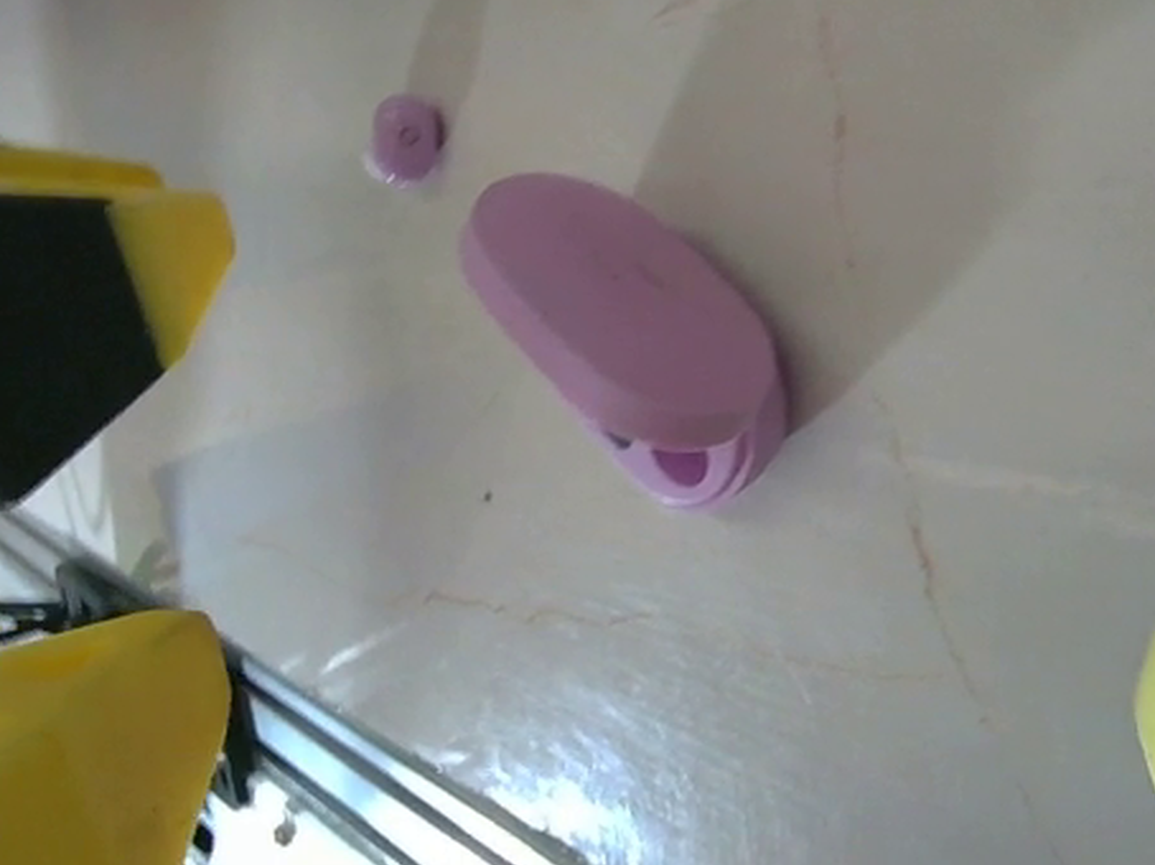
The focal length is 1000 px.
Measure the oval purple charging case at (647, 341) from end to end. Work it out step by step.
Actual size: about 6.8 cm
Opposite edges: (507, 178), (759, 472)
Size in the image = sqrt((759 - 507)^2 + (472 - 178)^2) = 387 px
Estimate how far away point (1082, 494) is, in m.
0.15
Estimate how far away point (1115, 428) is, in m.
0.15
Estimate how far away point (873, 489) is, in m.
0.18
